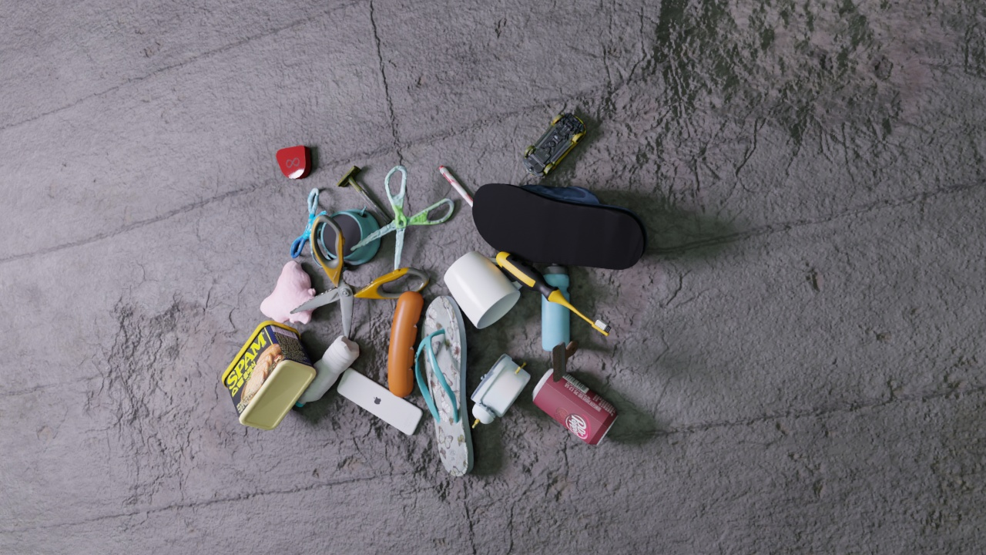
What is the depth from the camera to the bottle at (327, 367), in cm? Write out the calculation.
Edges: (353, 341), (296, 405)
True span parallel to the image plane ≈ 13.7 cm
Apparent span = √((353 − 296)² + (405 − 341)²) = 86 px
Focal length ≈ 710 px
Distance from the camera = focal length × true span / apparent span = 710 × 13.7 / 86 = 113.1 cm
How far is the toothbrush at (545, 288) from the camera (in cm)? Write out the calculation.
Edges: (496, 254), (608, 333)
True span parallel to the image plane ≈ 19.0 cm
Apparent span = √((608 − 496)² + (333 − 254)²) = 137 px
Distance from the camera = focal length × true span / apparent span = 710 × 19.0 / 137 = 98.5 cm
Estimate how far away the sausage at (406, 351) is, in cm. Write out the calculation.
Edges: (410, 291), (397, 396)
True span parallel to the image plane ≈ 16.1 cm
Apparent span = √((410 − 397)² + (396 − 291)²) = 106 px
Distance from the camera = focal length × true span / apparent span = 710 × 16.1 / 106 = 107.8 cm
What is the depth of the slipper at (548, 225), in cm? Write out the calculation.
Edges: (472, 211), (645, 250)
True span parallel to the image plane ≈ 25.2 cm
Apparent span = √((645 − 472)² + (250 − 211)²) = 177 px
Distance from the camera = focal length × true span / apparent span = 710 × 25.2 / 177 = 101.1 cm
